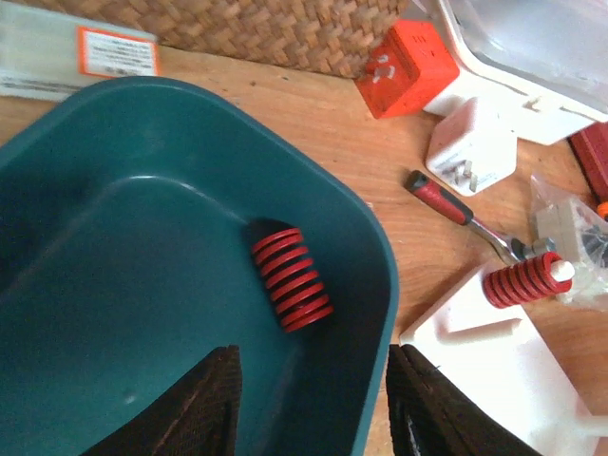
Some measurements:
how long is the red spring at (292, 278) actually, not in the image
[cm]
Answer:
5.3 centimeters.
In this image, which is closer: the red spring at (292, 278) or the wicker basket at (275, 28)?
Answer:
The red spring.
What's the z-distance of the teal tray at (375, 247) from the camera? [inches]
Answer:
That's 7.6 inches.
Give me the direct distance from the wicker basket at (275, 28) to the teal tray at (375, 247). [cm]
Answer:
That's roughly 16.7 centimeters.
